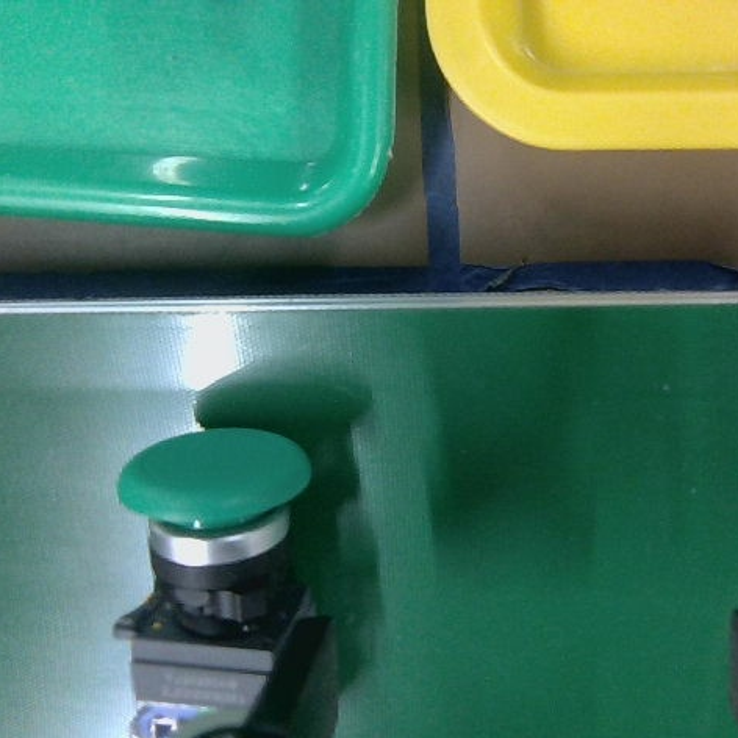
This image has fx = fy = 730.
The vector from the yellow tray @ column 563, row 74 to the green button @ column 219, row 477 has a length of 0.144 m.
Measured along its longest side, the green button @ column 219, row 477 is about 0.040 m.
Measured from the camera, the closer of the green button @ column 219, row 477 and the yellow tray @ column 563, row 74 is the green button.
